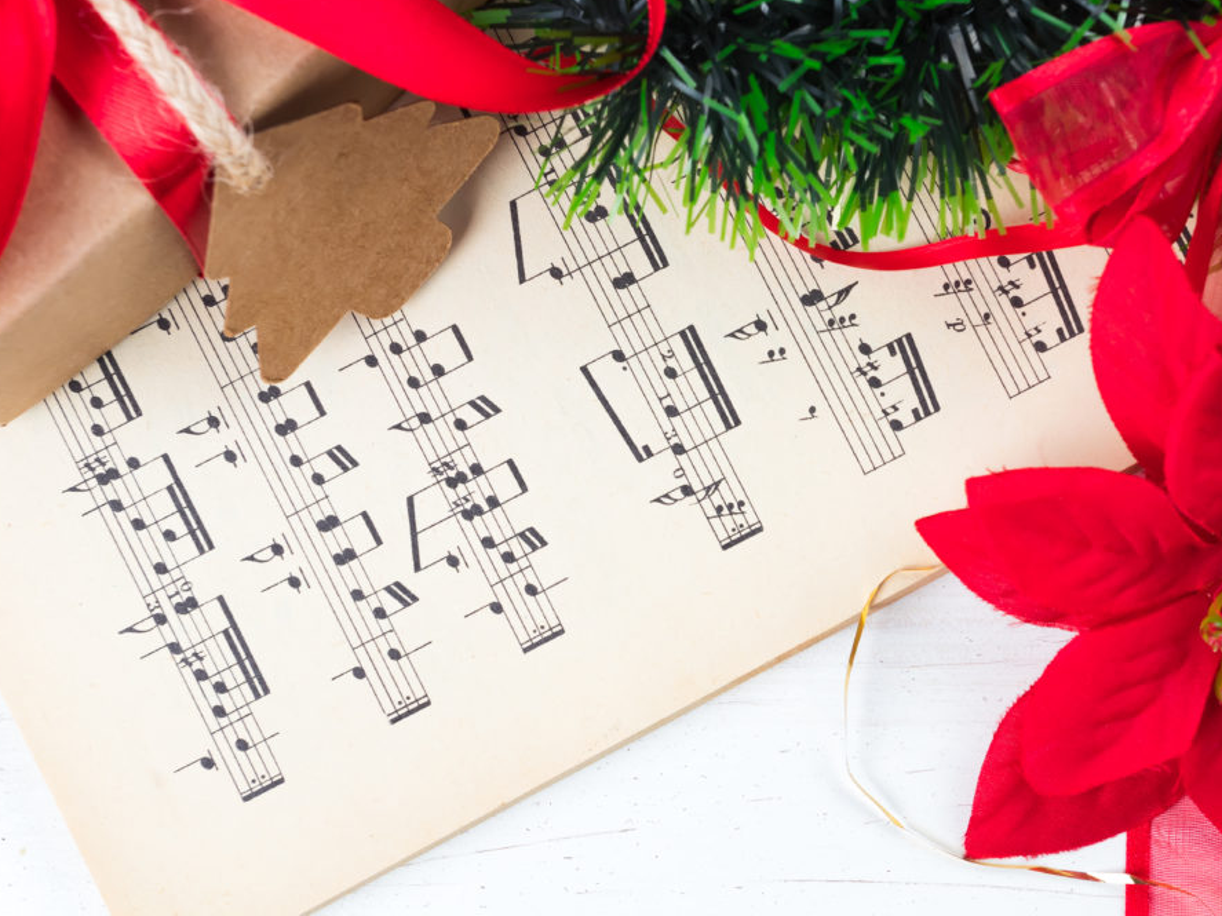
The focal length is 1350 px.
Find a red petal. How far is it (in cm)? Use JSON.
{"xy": [1075, 544], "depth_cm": 20.8}
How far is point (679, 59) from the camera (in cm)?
19.7
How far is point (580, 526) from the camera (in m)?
0.243
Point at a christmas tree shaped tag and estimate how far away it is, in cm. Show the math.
Location: (340, 225)
Edge pixels: (228, 327), (492, 119)
Apparent span = √((492 - 228)² + (327 - 119)²) = 336 px
Physical span ≈ 5.5 cm
Depth = focal length × physical span / apparent span = 1350 × 5.5 / 336 = 22.1 cm
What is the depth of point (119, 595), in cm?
24.5
